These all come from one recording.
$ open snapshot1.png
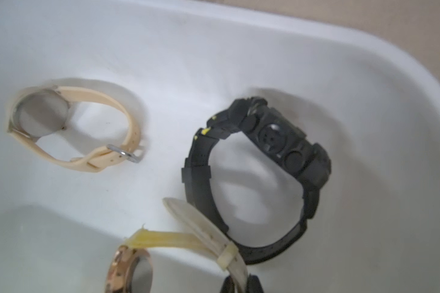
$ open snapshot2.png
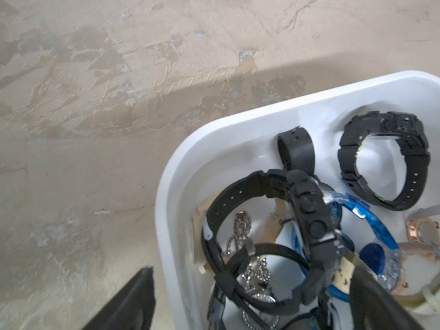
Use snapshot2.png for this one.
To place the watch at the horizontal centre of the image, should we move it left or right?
left
